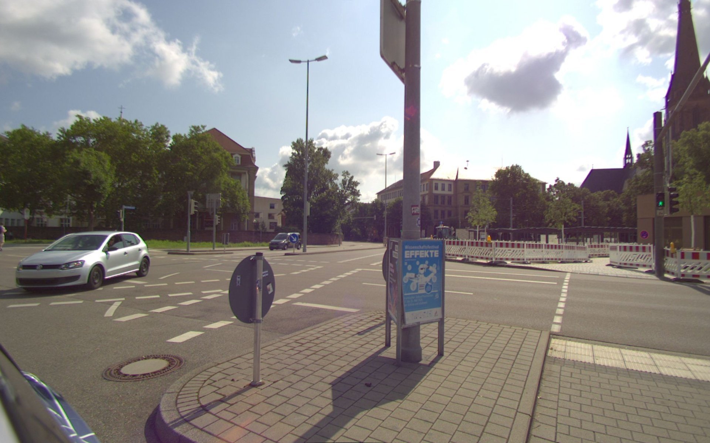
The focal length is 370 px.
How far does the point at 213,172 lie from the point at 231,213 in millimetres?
12582

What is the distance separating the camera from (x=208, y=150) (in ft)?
193

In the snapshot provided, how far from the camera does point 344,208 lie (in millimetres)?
77401

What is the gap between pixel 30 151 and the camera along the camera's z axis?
5746cm

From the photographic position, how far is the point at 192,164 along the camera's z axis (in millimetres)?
58024

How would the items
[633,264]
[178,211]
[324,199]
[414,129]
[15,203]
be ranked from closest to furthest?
[414,129]
[633,264]
[15,203]
[178,211]
[324,199]

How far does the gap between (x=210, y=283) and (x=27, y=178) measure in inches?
2228

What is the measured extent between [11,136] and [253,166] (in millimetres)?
38527

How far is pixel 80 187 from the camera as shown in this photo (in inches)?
1533

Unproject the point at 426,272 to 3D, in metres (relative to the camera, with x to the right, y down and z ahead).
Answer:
(2.83, 1.86, 13.60)

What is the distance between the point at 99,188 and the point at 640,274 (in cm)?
4725

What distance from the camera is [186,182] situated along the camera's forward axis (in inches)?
2171

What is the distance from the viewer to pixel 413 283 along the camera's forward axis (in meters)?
10.6

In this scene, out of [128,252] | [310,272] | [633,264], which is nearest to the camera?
[128,252]

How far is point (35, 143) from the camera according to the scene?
174ft

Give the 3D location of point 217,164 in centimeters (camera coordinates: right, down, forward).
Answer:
(-2110, -875, 5912)

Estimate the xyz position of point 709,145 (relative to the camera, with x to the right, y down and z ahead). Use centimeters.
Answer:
(5458, -1104, 5589)

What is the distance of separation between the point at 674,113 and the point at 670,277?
232 inches

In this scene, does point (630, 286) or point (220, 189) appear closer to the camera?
point (630, 286)

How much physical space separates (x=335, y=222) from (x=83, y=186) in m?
47.1

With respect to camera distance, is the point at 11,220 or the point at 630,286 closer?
the point at 630,286

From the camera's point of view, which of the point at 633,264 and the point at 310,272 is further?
the point at 633,264

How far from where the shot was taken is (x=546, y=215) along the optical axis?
26.0 metres
